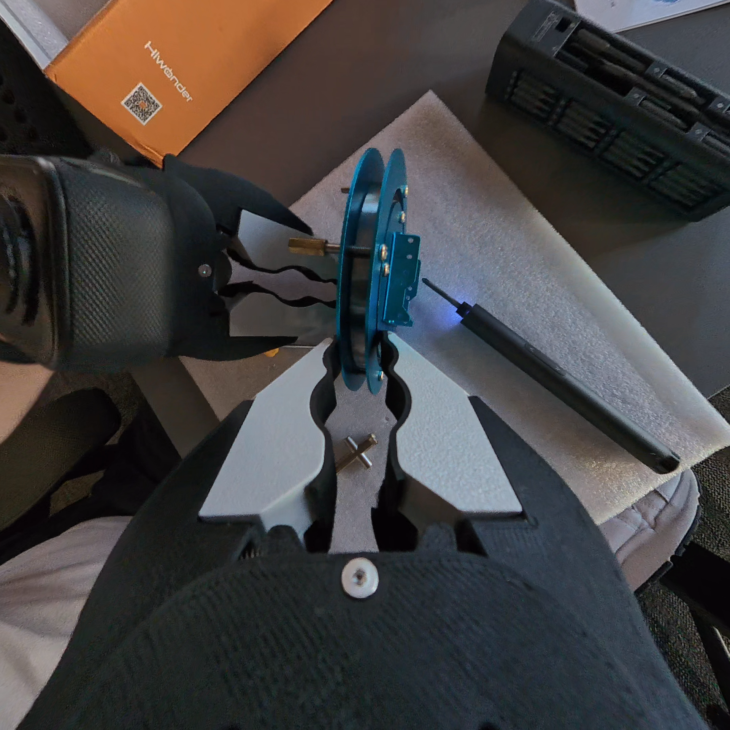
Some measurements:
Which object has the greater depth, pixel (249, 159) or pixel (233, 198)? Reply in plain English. Pixel (249, 159) is the more distant one.
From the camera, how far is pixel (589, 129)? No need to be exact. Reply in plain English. It's about 20 centimetres away.
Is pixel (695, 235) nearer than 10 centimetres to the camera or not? no
